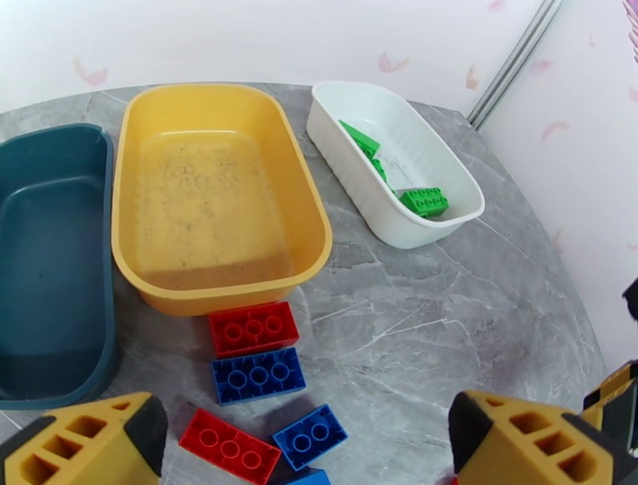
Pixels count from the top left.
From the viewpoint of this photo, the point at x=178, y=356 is 23.2 cm away.
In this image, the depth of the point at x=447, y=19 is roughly 44.2 cm.
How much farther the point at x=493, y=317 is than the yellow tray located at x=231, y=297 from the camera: 13.8 cm.
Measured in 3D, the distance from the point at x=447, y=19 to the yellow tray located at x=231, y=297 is 57.7 cm.
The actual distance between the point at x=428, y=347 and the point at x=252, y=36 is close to 45.3 cm.
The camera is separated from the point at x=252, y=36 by 39.4 cm.
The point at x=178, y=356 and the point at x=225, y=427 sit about 6.8 cm from each other.
